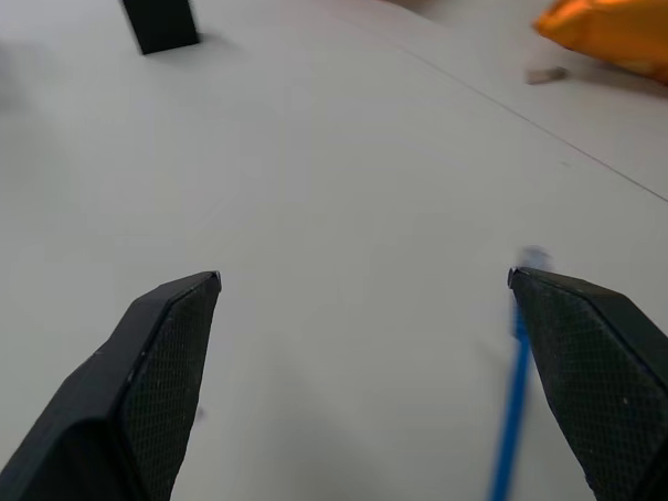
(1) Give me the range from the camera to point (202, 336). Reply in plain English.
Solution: Depth: 0.089 m.
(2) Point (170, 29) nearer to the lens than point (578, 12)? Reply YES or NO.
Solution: NO
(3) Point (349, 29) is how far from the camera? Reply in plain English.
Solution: 0.339 m, roughly.
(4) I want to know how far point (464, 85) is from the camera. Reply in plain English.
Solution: It's roughly 0.283 m from the lens.
